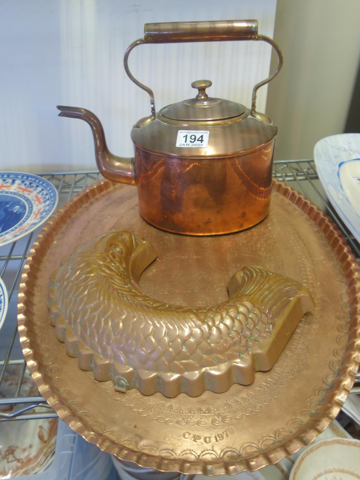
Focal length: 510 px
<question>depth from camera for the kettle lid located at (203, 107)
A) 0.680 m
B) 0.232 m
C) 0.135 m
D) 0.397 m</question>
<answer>A)</answer>
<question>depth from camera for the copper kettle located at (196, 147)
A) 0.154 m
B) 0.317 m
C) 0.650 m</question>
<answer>C)</answer>
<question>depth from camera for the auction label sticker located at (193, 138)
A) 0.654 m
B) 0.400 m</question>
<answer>A)</answer>
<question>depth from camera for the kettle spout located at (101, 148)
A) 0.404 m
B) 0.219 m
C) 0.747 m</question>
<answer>C)</answer>
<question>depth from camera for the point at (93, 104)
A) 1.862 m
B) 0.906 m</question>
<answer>B)</answer>
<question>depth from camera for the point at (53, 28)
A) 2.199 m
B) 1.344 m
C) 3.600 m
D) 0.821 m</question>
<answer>D)</answer>
